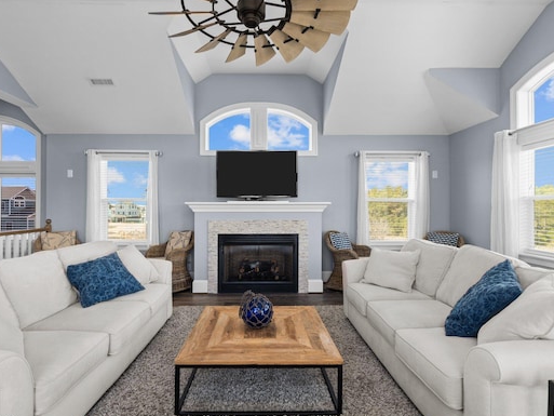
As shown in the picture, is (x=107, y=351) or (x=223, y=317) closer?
(x=107, y=351)

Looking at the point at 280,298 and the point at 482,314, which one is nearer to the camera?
the point at 482,314

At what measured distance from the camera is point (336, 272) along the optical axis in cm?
485

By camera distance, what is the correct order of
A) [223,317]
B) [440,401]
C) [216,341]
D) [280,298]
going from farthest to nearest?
[280,298]
[223,317]
[216,341]
[440,401]

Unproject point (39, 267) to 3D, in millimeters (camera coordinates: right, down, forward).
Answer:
(-1851, 463, 2316)

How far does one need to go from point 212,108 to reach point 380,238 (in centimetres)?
358

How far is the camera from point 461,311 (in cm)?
199

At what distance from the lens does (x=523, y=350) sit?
4.74ft

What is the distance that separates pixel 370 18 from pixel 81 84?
3868 mm

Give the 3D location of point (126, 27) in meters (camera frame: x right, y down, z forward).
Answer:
(-1.77, -2.11, 3.59)

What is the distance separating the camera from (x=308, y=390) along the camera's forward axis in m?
2.10

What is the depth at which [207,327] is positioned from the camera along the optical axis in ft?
7.36

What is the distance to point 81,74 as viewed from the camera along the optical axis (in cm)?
406

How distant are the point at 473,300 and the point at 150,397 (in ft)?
7.05

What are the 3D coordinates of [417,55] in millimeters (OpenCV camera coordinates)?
(1801, -1965, 4154)

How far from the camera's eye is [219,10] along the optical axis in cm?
360

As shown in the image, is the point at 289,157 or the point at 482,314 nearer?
the point at 482,314

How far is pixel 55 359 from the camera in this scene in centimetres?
157

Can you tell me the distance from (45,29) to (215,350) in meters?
4.12

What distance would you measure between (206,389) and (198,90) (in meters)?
4.51

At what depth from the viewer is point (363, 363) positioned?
8.18 ft

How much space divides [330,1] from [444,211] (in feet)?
15.1

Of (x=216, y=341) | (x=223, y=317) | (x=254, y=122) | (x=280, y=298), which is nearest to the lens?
(x=216, y=341)
